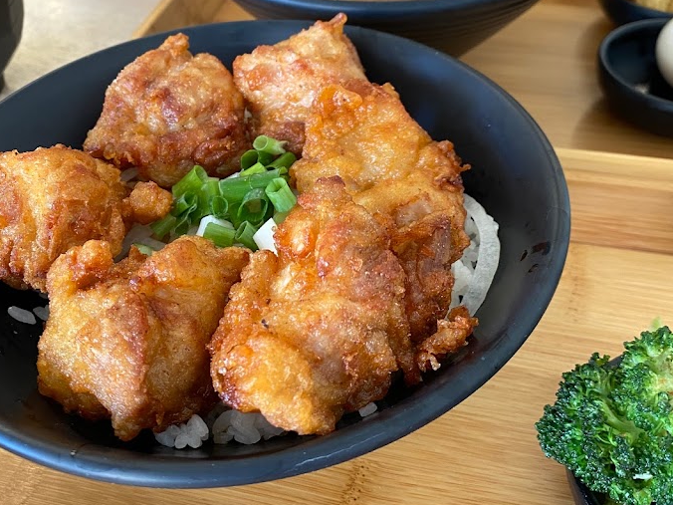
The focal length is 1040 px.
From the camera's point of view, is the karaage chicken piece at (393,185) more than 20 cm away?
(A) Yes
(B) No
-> A
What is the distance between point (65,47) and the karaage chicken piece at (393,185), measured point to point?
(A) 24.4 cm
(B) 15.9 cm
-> A
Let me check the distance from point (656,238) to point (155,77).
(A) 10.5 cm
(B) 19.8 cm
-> B
